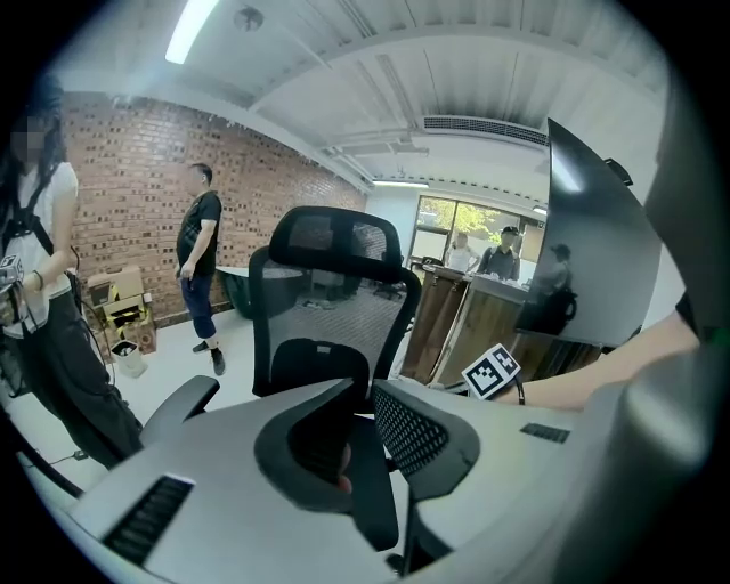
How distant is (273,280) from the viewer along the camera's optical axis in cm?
49.7

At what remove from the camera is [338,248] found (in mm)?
487

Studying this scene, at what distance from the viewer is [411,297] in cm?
53.4

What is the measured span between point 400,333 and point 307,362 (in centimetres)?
32.5

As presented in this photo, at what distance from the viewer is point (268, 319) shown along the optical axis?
0.52 meters

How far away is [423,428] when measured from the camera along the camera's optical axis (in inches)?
2.42

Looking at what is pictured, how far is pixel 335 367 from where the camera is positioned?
538 mm

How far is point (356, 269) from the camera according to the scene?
501 millimetres

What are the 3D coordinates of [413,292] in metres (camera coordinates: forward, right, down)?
(0.534, 0.152, 0.012)

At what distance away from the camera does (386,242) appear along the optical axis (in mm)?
500

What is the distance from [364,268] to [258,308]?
37.4 cm

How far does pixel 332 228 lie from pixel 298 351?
16.04 inches

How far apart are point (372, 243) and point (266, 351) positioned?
51.0 centimetres

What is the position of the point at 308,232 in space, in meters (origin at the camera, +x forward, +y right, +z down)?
(0.475, -0.166, -0.166)

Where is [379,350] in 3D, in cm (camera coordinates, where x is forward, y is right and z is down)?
(54.1, 4.5, 20.2)

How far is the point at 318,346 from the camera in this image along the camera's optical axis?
0.53m
